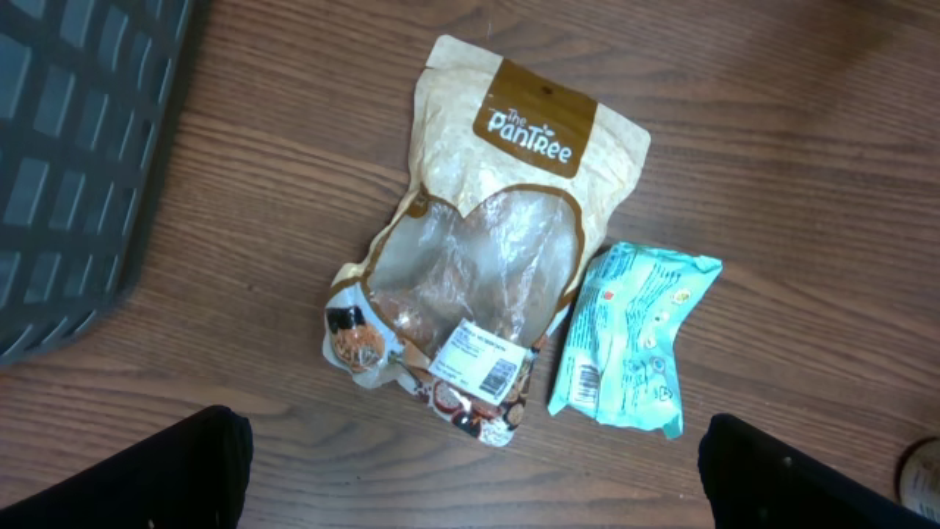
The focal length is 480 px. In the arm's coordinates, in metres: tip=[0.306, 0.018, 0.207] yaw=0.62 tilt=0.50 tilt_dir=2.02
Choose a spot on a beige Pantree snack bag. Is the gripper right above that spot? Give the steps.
Beige Pantree snack bag: pixel (445, 309)
Spot straight below the gripper: (439, 335)
Error right in the picture ≈ 0.004 m
Error up in the picture ≈ 0.016 m
Picture right, in the arm's axes = (cos(yaw), sin(yaw)) = (cos(0.62), sin(0.62)) = (0.814, 0.581)
Picture up, in the arm's axes = (-sin(yaw), cos(yaw)) = (-0.581, 0.814)
Move = error right × picture right + error up × picture up = 0.004 × (0.814, 0.581) + 0.016 × (-0.581, 0.814) = (-0.006, 0.015) m
Target = tip + move = (0.306, 0.018) + (-0.006, 0.015) = (0.300, 0.033) m
Distance to move = √((-0.006)² + 0.015²) = 0.016 m
Lined up (within 0.02 m)? 0.016 < 0.02, so yes
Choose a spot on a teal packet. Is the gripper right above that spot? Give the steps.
Teal packet: pixel (648, 284)
Spot straight below the gripper: (439, 335)
Error right in the picture ≈ 0.125 m
Error up in the picture ≈ 0.031 m
Picture right, in the arm's axes = (cos(yaw), sin(yaw)) = (cos(0.62), sin(0.62)) = (0.814, 0.581)
Picture up, in the arm's axes = (-sin(yaw), cos(yaw)) = (-0.581, 0.814)
Move = error right × picture right + error up × picture up = 0.125 × (0.814, 0.581) + 0.031 × (-0.581, 0.814) = (0.084, 0.098) m
Target = tip + move = (0.306, 0.018) + (0.084, 0.098) = (0.390, 0.116) m
Distance to move = √(0.084² + 0.098²) = 0.129 m
Lined up (within 0.02 m)? 0.129 ≥ 0.02, so no
